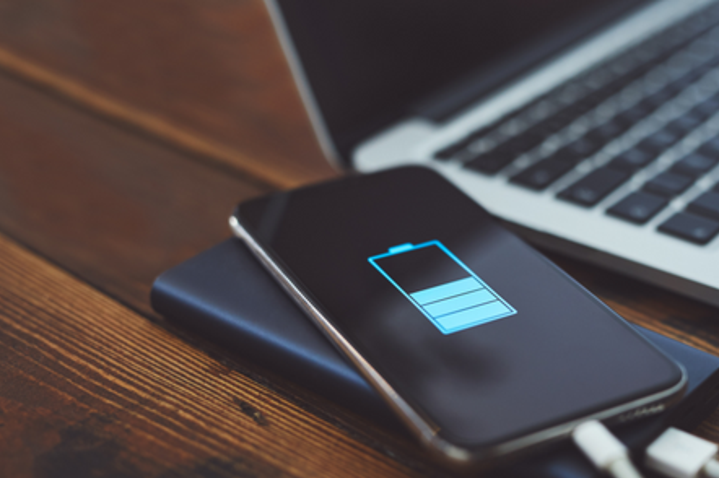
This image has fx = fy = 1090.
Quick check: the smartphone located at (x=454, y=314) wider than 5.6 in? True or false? False.
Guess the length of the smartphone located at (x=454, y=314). My estimate is 5.1 in.
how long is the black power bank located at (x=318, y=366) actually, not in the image Around 6.6 in, longest side.
